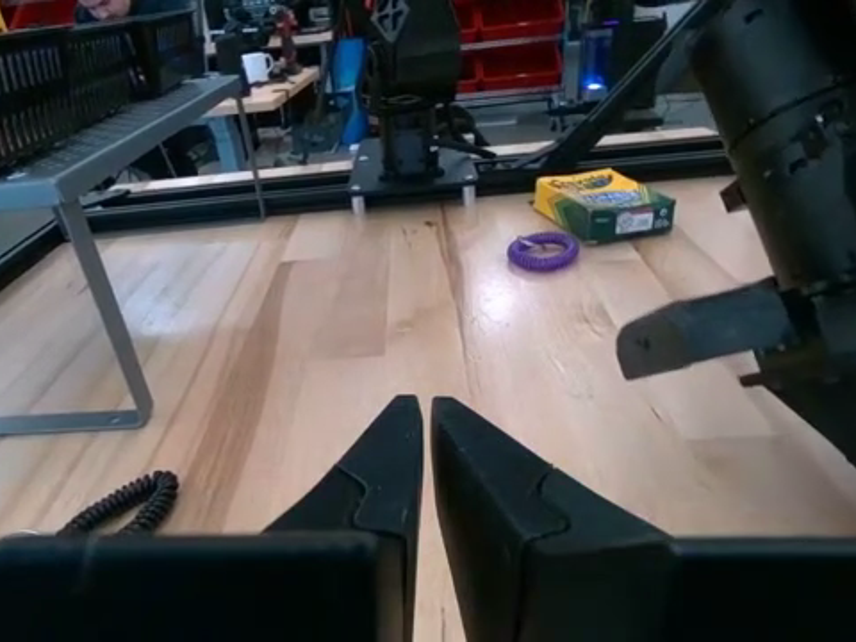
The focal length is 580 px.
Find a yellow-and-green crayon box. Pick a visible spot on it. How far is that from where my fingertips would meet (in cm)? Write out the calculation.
Where the fingertips would meet: pixel (427, 427), depth ≈ 11.0 cm
Yellow-and-green crayon box: pixel (601, 204), depth ≈ 44.6 cm
Forward = object depth − fingertip depth = 44.6 − 11.0 = 33.6 cm
Right of the fingertips ≈ 16.6 cm
Down from the fingertips ≈ -11.4 cm
Total distance = √(forward² + right² + down²) = √(33.6² + 16.6² + (-11.4)²) = 39.2 cm
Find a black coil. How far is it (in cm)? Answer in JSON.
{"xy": [152, 491], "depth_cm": 26.0}
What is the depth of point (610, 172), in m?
0.511
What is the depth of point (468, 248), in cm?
46.4
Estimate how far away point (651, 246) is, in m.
0.430
